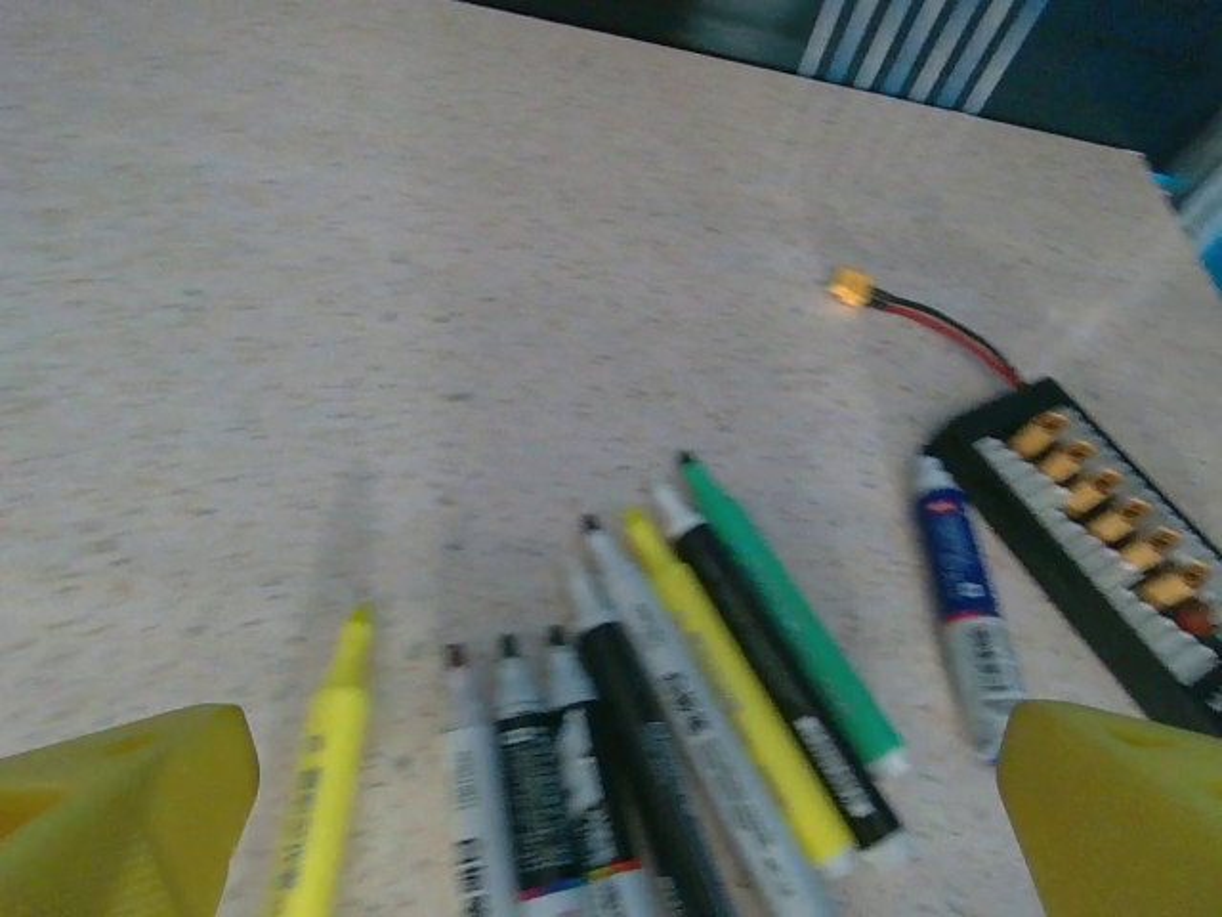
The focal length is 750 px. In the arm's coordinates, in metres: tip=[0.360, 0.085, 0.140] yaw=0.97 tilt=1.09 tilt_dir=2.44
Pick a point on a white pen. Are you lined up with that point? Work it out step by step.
White pen: pixel (783, 874)
Going straight down, the gripper lands at: (533, 871)
Gap right in the image ≈ 0.065 m
Gap up in the image ≈ 0.000 m
Image right, in the arm's axes = (cos(yaw), sin(yaw)) = (cos(0.97), sin(0.97)) = (0.565, 0.825)
Image up, in the arm's axes = (-sin(yaw), cos(yaw)) = (-0.825, 0.565)
Move = gap right × image right + gap up × image up = 0.065 × (0.565, 0.825) + 0.000 × (-0.825, 0.565) = (0.037, 0.054) m
Goal = tip + move = (0.360, 0.085) + (0.037, 0.054) = (0.397, 0.139) m
Distance to move = √(0.037² + 0.054²) = 0.065 m
Lined up (within 0.02 m)? 0.065 ≥ 0.02, so no
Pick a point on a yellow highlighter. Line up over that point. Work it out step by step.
Yellow highlighter: pixel (329, 765)
Going straight down, the gripper lands at: (533, 871)
Gap right in the image ≈ -0.054 m
Gap up in the image ≈ 0.022 m
Image right, in the arm's axes = (cos(yaw), sin(yaw)) = (cos(0.97), sin(0.97)) = (0.565, 0.825)
Image up, in the arm's axes = (-sin(yaw), cos(yaw)) = (-0.825, 0.565)
Move = gap right × image right + gap up × image up = -0.054 × (0.565, 0.825) + 0.022 × (-0.825, 0.565) = (-0.049, -0.032) m
Goal = tip + move = (0.360, 0.085) + (-0.049, -0.032) = (0.311, 0.053) m
Distance to move = √((-0.049)² + (-0.032)²) = 0.059 m
Lined up before the move (within 0.02 m)? 0.059 ≥ 0.02, so no
